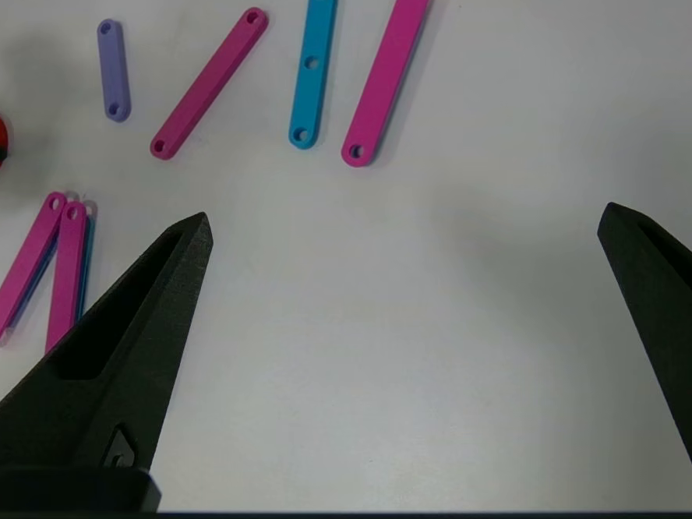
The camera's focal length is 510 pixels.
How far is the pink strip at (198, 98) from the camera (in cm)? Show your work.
Actual size ≈ 12.9 cm
Endpoints: (156, 157), (262, 10)
Apparent size = √((262 − 156)² + (157 − 10)²) = 181 px
Distance = focal length × actual size / apparent size = 510 × 12.9 / 181 = 36.3 cm
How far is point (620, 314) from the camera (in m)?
0.266
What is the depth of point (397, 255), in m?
0.306
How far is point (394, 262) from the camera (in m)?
0.305
